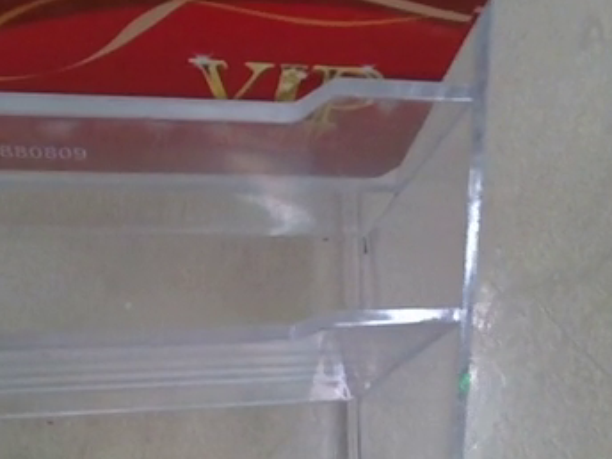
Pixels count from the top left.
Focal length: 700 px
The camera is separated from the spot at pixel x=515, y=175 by 7in.
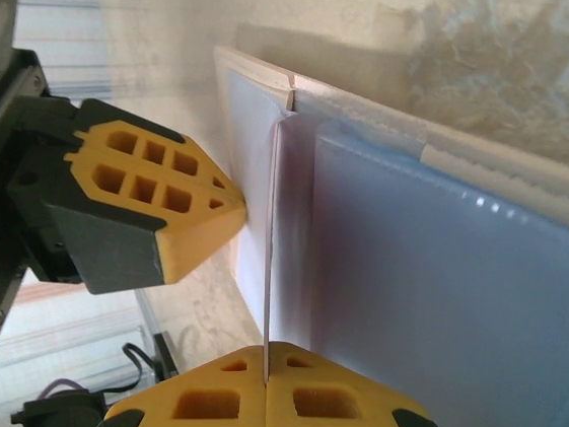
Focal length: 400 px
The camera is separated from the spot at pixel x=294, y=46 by 5in.
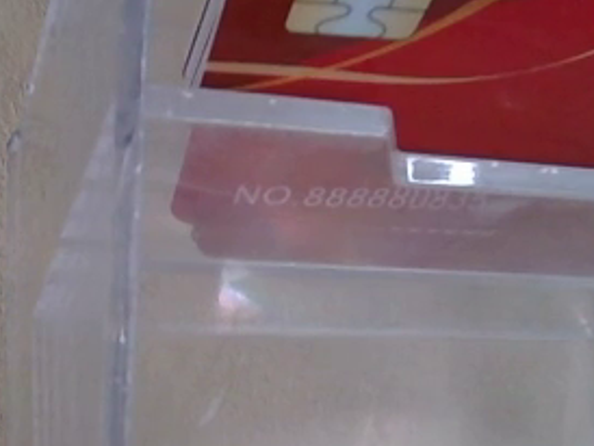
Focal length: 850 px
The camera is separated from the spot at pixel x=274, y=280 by 5in.
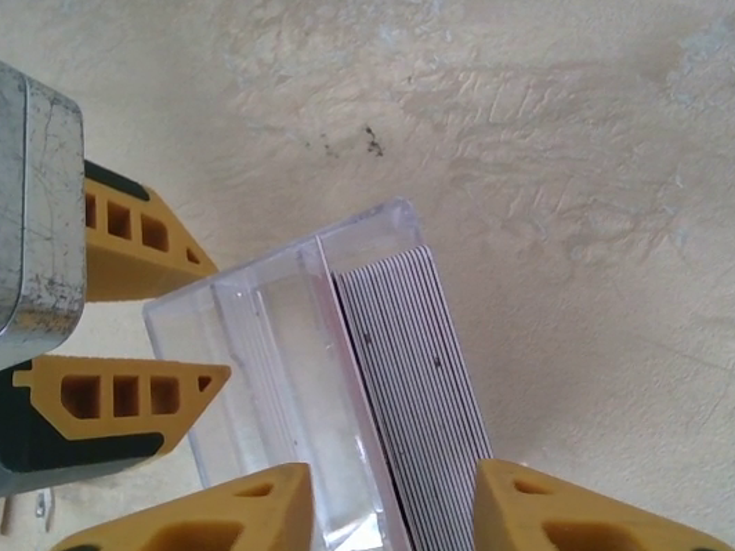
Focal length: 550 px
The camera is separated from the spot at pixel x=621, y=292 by 6in.
